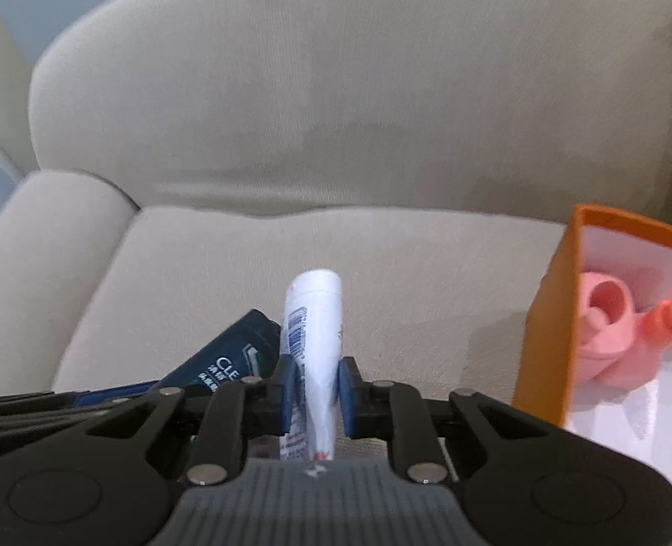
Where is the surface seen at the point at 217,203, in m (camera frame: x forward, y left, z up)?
(0.381, 0.125, 0.075)

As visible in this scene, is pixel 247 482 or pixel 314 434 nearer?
pixel 247 482

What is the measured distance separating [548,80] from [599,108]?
0.045m

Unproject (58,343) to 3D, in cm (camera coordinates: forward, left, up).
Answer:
(34.0, 31.7, -7.9)

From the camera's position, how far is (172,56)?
0.942 feet

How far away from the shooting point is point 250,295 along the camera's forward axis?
314 mm

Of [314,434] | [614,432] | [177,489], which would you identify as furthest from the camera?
[614,432]

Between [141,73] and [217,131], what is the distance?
0.111 meters

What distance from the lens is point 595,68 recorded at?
0.635 ft

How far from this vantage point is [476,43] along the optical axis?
0.218m

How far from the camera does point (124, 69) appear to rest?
30.6 centimetres

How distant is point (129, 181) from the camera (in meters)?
0.406

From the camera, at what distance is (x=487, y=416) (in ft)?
0.259

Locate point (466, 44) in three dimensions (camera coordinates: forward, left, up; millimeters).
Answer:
(221, -94, 163)

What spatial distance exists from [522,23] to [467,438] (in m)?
0.267

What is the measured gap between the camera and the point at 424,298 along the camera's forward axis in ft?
0.895

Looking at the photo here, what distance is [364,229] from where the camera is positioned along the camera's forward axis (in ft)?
1.064

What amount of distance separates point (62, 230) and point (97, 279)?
8.6 centimetres

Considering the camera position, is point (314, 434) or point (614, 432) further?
point (614, 432)

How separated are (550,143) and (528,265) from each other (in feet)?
0.316

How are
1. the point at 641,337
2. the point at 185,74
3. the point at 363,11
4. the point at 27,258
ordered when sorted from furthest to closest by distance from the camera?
1. the point at 27,258
2. the point at 185,74
3. the point at 363,11
4. the point at 641,337

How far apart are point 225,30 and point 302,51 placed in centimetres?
7.6

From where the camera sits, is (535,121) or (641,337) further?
(535,121)
